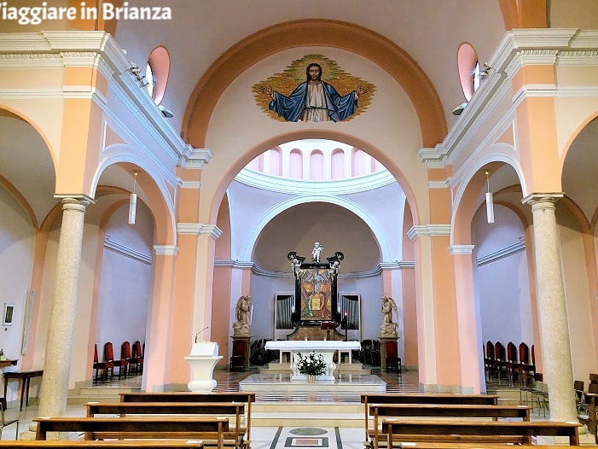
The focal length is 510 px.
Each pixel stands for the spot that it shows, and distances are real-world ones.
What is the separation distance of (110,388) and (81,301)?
2308 millimetres

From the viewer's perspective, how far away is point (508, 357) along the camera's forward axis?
14888 mm

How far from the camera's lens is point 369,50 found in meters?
12.2

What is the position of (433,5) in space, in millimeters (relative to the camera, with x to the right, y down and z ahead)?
(2611, -4238, 9835)

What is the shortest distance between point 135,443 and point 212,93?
9.73 m

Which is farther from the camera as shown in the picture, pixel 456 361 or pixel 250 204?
pixel 250 204

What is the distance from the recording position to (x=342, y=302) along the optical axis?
68.0 feet

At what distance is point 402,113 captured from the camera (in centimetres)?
1243

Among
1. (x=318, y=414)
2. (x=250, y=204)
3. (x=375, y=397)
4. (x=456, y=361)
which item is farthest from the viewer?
(x=250, y=204)

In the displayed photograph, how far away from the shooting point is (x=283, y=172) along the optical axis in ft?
65.2

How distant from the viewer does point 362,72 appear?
12539 mm

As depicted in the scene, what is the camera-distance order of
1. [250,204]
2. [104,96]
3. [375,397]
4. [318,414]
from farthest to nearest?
[250,204], [318,414], [104,96], [375,397]

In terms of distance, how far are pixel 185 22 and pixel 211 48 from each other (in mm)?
1359

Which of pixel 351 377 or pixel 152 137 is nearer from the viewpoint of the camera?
pixel 152 137

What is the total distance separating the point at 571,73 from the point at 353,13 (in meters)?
5.46

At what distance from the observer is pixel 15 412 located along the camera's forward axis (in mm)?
10610

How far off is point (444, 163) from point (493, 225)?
518cm

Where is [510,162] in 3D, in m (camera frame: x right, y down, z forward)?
(3.26, -0.95, 7.80)

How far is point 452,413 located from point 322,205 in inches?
618

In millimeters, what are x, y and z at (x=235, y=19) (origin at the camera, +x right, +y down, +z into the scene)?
(-1393, -4470, 11133)

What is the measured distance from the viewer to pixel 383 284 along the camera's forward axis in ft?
60.8

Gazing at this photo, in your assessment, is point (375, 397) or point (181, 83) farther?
point (181, 83)

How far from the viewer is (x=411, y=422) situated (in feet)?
15.5
